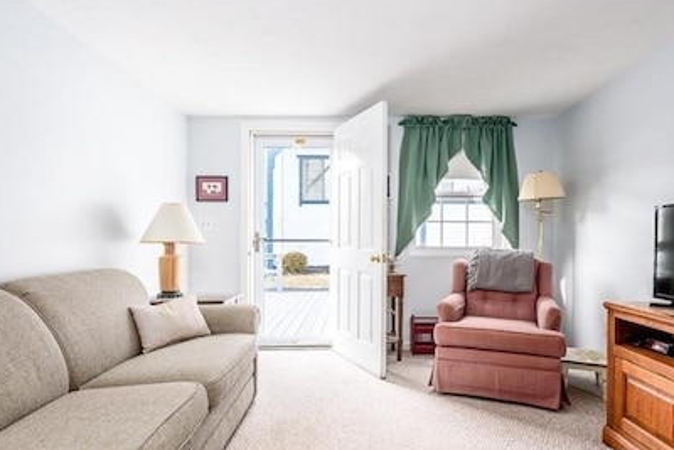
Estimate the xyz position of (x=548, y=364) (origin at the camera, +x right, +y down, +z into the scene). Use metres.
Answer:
(1.32, 0.87, 2.48)

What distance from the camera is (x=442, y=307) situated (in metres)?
2.90

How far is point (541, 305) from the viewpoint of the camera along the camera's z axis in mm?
2803

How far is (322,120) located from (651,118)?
2.62 m

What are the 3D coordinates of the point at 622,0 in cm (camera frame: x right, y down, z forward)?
(142, -109, 208)

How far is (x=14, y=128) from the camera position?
7.19 ft

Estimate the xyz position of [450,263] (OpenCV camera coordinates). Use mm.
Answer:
(1128, 389, 4044)

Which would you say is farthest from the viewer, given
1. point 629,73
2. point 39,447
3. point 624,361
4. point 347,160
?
point 347,160

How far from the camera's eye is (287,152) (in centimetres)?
670

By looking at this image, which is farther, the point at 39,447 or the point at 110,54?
the point at 110,54

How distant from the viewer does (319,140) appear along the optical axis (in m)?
4.29

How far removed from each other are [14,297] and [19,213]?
57cm

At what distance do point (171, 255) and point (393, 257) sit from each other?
196 cm

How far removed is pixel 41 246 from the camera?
2.35 metres

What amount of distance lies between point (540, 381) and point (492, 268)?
3.04 ft

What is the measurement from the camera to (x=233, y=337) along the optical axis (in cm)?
251

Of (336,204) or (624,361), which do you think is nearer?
(624,361)

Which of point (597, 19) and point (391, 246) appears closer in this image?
point (597, 19)

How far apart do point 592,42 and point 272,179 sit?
3.69 metres

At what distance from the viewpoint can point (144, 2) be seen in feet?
7.42

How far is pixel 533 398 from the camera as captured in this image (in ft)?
8.20

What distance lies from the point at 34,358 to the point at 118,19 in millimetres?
1764

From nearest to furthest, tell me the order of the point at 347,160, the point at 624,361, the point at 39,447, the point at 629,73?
the point at 39,447
the point at 624,361
the point at 629,73
the point at 347,160
